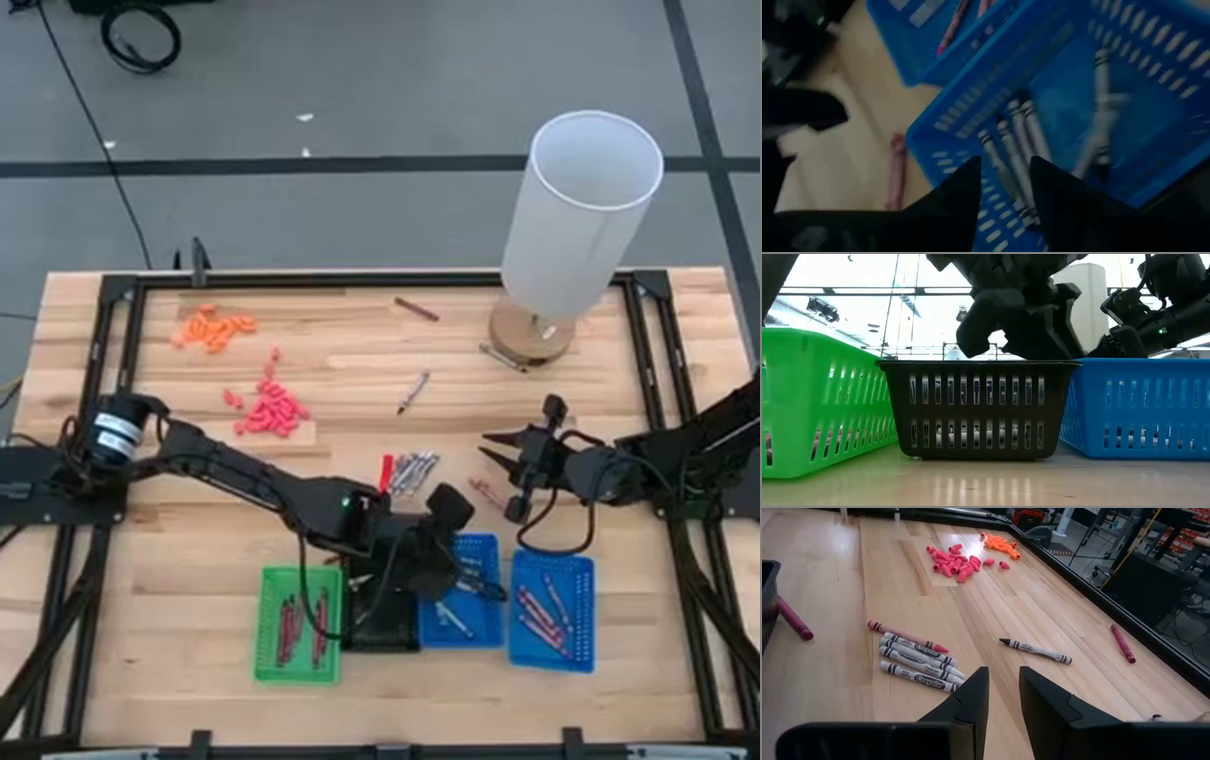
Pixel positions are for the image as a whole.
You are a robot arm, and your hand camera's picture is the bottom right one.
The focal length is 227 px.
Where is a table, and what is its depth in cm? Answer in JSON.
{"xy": [1056, 606], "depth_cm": 38.6}
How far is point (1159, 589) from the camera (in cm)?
196.9
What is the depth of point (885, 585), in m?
0.317
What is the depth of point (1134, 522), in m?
2.743
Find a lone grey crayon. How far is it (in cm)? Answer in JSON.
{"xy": [1034, 651], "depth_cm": 27.5}
